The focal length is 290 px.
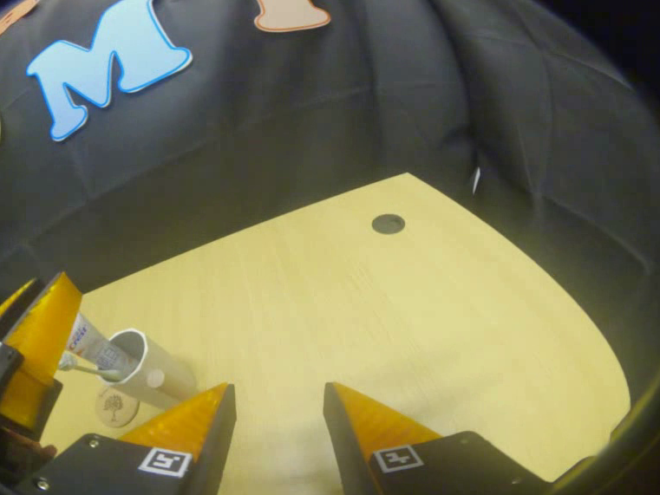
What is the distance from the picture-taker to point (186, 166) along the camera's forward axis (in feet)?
1.49

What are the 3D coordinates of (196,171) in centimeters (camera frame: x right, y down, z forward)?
(-24.7, -17.0, 46.6)

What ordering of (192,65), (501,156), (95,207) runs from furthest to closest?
(501,156) > (95,207) > (192,65)

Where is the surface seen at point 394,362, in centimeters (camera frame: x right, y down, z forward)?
(6.8, 12.6, 24.7)

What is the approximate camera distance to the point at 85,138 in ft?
1.13

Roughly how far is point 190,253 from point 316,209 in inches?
10.44

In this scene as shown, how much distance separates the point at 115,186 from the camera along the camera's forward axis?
1.384ft

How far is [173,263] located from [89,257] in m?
0.26

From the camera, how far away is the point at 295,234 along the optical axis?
18.33 inches

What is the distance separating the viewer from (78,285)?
493 millimetres

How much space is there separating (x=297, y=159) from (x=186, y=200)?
0.782 ft

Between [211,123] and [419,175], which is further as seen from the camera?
[419,175]

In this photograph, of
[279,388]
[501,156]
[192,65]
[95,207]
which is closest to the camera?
[279,388]

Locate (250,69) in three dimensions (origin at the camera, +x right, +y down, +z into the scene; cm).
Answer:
(-12.3, -37.2, 39.2)

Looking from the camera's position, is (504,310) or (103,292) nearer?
(504,310)

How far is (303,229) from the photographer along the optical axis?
47.4 cm

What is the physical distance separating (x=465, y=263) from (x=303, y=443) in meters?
0.30

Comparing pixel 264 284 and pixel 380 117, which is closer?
pixel 264 284

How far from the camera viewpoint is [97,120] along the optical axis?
33.6cm

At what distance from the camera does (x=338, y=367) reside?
0.827ft

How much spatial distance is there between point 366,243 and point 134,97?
50.8 cm

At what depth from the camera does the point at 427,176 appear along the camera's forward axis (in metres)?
0.62

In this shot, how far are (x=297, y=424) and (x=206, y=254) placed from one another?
0.38 metres
